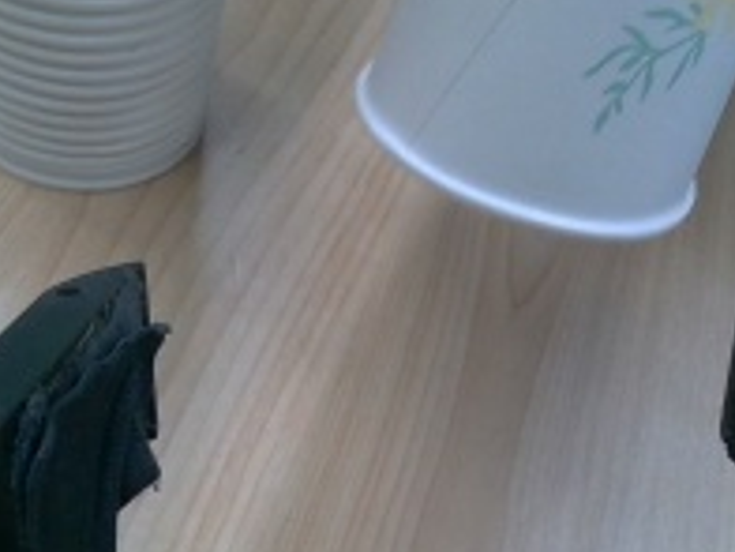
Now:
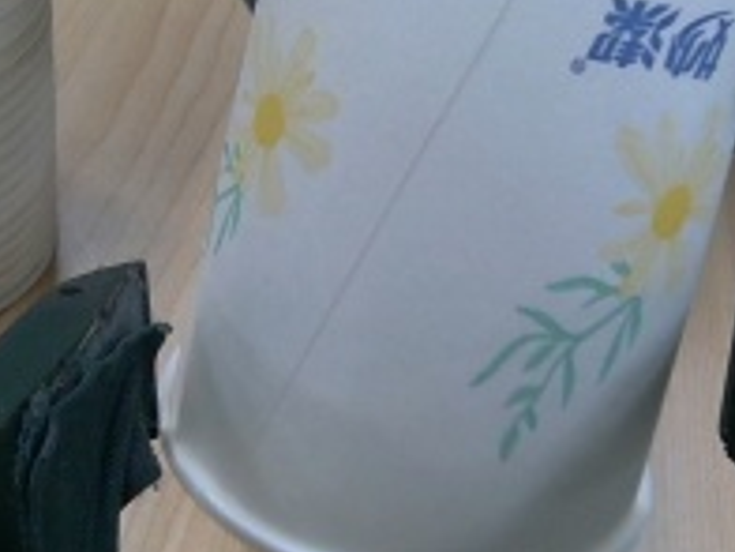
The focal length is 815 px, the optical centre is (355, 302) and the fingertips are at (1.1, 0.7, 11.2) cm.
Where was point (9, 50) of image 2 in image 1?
out of view
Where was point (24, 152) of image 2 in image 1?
[196, 28]
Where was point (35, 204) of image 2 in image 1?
[197, 81]
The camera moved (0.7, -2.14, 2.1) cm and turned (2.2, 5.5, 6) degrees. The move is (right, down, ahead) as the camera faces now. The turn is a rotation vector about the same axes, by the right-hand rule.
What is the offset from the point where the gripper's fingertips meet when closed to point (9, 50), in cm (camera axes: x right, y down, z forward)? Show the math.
Match in image 1: out of view, so can't triangulate
Depth by eye ≈ 14.9 cm
Right of the camera = (x - centre x) · depth / focal length = (9 - 355) · 14.9 / 815 = -6.3 cm
Down from the camera = (y - centre y) · depth / focal length = (50 - 302) · 14.9 / 815 = -4.6 cm
From the fingertips = (right, down, depth) - fingertips = (-6.3, -4.6, 14.9) - (1.1, 0.7, 11.2) = (-7.4, -5.3, 3.7) cm
Between the fingers? no
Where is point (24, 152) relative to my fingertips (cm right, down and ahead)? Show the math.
Match in image 1: (196, 28)
Lens distortion: small
With the camera's turn undone = (196, 28) rotated by (-2.2, -5.5, -6) degrees = (89, 78)
Shift in y = 78 - 152 = -74 px
Pixels from centre = 78 - 302 = -224 px
Depth = (focal length · move down - pixels from centre · move ahead) / shift = (815 · (-2.14) - (-224) · 2.1) / (-74) = (-1744.1 - (-470.4)) / (-74) = -1273.7 / (-74) = 17.2 cm
Right of the camera = (x - centre x) · depth / focal length = (24 - 355) · 17.2 / 815 = -7.0 cm
Down from the camera = (y - centre y) · depth / focal length = (152 - 302) · 17.2 / 815 = -3.2 cm
From the fingertips = (right, down, depth) - fingertips = (-7.0, -3.2, 17.2) - (1.1, 0.7, 11.2) = (-8.1, -3.9, 6.0) cm
Between the fingers? no
